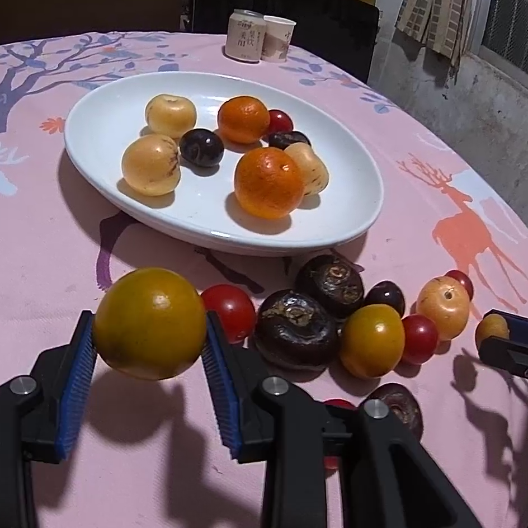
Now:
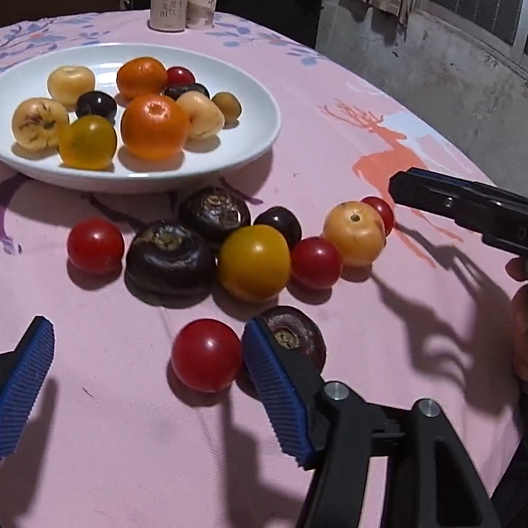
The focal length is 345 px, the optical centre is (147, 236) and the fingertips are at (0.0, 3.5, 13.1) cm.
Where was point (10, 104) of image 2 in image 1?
[106, 130]
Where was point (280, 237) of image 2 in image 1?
[398, 318]
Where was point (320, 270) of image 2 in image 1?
[421, 347]
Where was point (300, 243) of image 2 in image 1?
[405, 320]
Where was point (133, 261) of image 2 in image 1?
[263, 333]
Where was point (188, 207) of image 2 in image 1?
[311, 277]
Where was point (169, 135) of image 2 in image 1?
[288, 194]
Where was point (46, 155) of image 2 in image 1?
[165, 202]
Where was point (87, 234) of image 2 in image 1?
[221, 303]
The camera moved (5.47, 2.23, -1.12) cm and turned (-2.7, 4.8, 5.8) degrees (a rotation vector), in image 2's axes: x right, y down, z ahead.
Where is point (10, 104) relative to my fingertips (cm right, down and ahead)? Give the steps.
In image 1: (106, 130)
Lens distortion: too large to triangulate
Estimated depth ≈ 27.9 cm
Right of the camera ≈ -12.5 cm
Down from the camera ≈ -12.0 cm
Offset = (right, down, depth) − fingertips = (-12.5, -12.0, 27.9) − (0.0, 3.5, 13.1) = (-12.5, -15.5, 14.8) cm
Between the fingers? no
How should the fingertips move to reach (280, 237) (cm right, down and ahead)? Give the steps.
In image 1: (398, 318)
Lens distortion: too large to triangulate
Estimated depth ≈ 16.1 cm
Right of the camera ≈ 6.6 cm
Down from the camera ≈ 0.1 cm
Offset = (right, down, depth) − fingertips = (6.6, 0.1, 16.1) − (0.0, 3.5, 13.1) = (6.6, -3.4, 3.0) cm
Between the fingers? no
